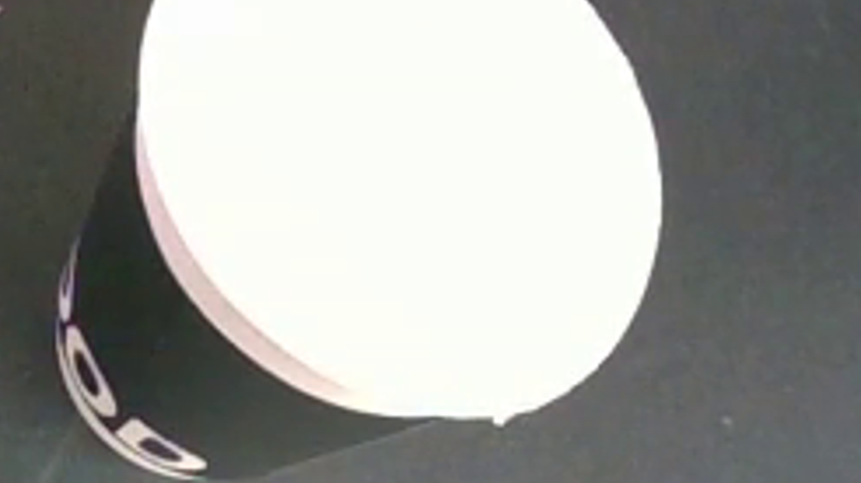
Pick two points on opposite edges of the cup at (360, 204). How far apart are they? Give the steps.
Actual size ≈ 8.3 cm
Opposite edges: (127, 126), (641, 299)
Size in pixels = √((641 − 127)² + (299 − 126)²) = 542 px
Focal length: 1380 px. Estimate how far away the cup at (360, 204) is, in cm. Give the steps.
Distance from the camera = focal length × actual size / size in pixels = 1380 × 8.3 / 542 = 21.1 cm
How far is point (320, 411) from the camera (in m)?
0.214
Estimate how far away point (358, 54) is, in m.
0.207
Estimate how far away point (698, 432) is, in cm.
35.6
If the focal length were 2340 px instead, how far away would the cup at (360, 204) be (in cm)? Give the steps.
Distance from the camera = focal length × actual size / size in pixels = 2340 × 8.3 / 542 = 35.8 cm
